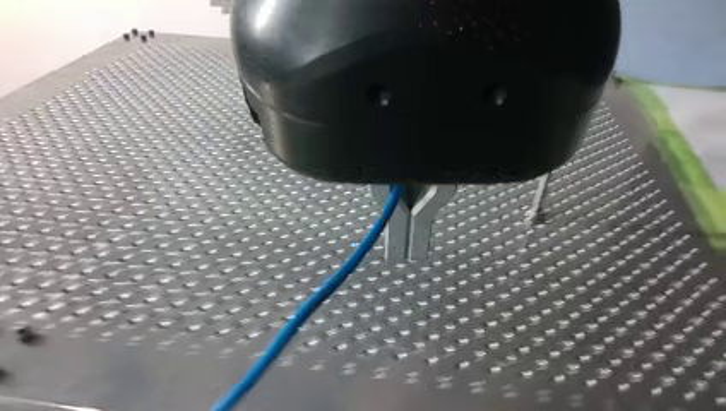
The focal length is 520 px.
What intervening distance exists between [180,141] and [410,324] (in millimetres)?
354

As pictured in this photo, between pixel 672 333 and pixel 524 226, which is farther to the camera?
pixel 524 226

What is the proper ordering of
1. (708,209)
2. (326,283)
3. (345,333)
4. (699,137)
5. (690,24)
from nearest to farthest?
(345,333) < (326,283) < (708,209) < (699,137) < (690,24)

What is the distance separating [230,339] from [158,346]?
4.4 centimetres

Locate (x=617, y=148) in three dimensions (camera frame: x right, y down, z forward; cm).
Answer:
(29.1, -8.6, 61.1)

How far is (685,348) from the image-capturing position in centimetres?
35.6

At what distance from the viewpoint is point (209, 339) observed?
34.0cm

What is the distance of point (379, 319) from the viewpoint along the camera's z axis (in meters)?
0.363

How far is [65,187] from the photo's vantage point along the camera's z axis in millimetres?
481

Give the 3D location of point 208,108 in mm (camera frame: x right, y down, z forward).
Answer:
(-199, -140, 646)

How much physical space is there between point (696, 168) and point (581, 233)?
224 mm

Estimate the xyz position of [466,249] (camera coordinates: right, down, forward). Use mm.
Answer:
(82, 23, 436)

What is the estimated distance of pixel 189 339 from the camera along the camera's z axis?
33.9 centimetres

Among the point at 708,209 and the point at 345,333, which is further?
the point at 708,209

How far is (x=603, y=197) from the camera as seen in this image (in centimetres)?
51.7

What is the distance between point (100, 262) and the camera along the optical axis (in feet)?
1.303

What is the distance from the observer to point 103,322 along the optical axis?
348 millimetres

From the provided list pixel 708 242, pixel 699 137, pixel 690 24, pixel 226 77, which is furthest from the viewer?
pixel 690 24

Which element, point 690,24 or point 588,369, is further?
point 690,24

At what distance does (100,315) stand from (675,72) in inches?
37.15

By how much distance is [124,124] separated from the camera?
1.968 feet

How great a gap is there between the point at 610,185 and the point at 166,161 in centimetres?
45.5

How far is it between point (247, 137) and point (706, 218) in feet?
1.556
